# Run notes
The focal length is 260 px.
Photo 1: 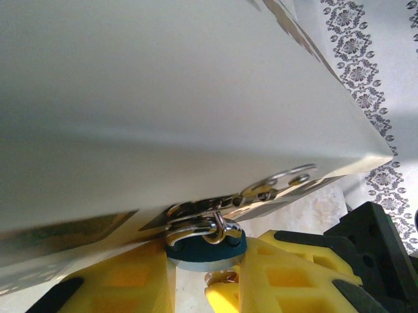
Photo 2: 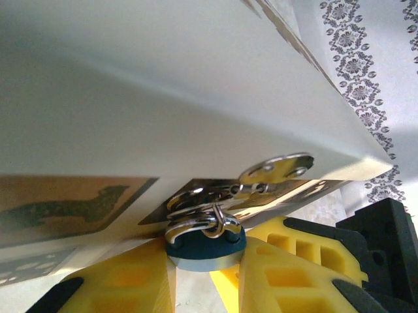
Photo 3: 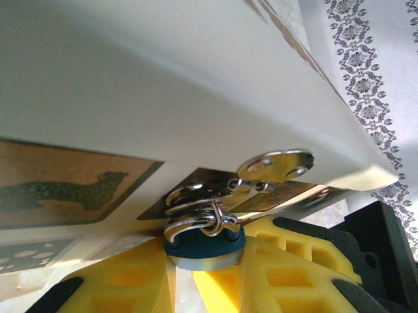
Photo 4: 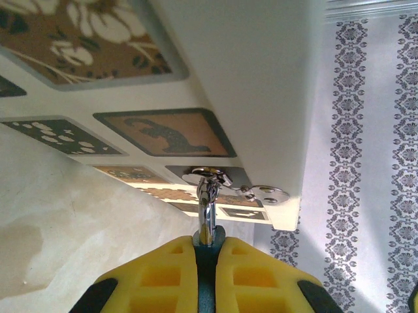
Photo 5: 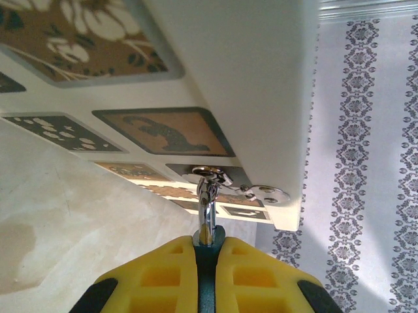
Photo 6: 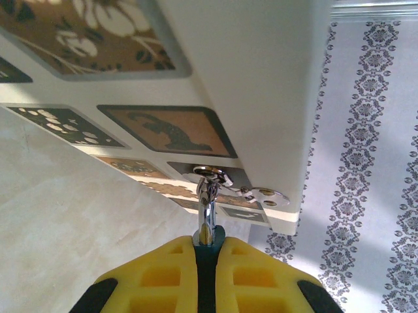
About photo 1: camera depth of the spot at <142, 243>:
8.7 cm.
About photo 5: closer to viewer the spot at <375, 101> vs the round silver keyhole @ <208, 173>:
The round silver keyhole @ <208, 173>.
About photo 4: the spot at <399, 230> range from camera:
58.3 cm.
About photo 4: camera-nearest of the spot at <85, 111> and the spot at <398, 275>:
The spot at <85, 111>.
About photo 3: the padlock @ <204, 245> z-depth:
7.7 cm.
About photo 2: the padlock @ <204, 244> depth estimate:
7.8 cm.
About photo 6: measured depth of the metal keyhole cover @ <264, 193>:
9.4 cm.
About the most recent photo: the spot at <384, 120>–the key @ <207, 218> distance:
65.9 cm.
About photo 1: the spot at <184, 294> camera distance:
19.5 cm.
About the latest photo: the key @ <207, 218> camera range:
8.7 cm.
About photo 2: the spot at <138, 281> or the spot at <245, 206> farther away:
The spot at <245, 206>.
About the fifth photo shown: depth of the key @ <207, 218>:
8.5 cm.
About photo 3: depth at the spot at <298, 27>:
52.0 cm.
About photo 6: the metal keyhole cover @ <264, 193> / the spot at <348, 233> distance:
61.3 cm.
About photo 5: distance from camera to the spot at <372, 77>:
61.4 cm.
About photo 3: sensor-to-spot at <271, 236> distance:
11.3 cm.
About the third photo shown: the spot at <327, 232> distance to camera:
11.6 cm.
